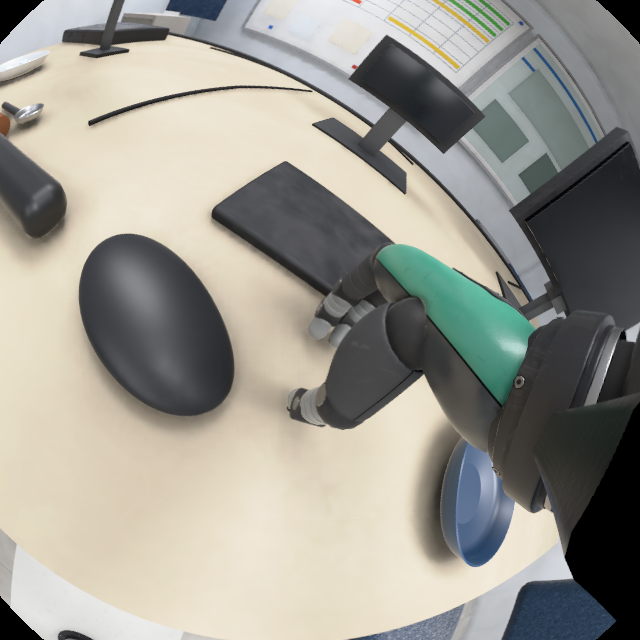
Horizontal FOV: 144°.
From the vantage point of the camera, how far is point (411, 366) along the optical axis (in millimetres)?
96

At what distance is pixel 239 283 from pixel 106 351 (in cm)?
13.8

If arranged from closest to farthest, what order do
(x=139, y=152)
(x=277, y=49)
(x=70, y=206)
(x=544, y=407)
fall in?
(x=544, y=407) → (x=70, y=206) → (x=139, y=152) → (x=277, y=49)

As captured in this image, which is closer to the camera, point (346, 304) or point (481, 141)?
point (346, 304)

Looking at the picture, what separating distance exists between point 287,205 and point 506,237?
3187 millimetres

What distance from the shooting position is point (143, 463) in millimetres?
127

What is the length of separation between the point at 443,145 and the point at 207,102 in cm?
60.6

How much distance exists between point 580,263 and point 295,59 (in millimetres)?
2860

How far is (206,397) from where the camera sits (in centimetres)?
15.7

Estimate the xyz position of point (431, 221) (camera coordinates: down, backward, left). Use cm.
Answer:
(-28.1, -64.3, -31.9)

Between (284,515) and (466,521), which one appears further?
(466,521)

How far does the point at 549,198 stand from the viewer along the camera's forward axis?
0.47 metres

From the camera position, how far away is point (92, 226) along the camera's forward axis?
16.5cm

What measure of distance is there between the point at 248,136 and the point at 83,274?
380 millimetres

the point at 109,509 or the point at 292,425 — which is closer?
the point at 109,509

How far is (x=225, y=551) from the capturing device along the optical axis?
123mm

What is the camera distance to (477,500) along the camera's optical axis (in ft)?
0.89

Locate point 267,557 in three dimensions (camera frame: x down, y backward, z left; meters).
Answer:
(0.186, -0.135, 0.041)

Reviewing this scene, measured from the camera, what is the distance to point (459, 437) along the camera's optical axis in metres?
0.31

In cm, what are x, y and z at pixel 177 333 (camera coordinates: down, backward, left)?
(0.9, -15.2, 9.5)

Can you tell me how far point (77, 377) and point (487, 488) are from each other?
1.741 feet

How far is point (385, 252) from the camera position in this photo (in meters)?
0.14

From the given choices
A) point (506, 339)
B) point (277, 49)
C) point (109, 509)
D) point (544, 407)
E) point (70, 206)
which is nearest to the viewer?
point (544, 407)
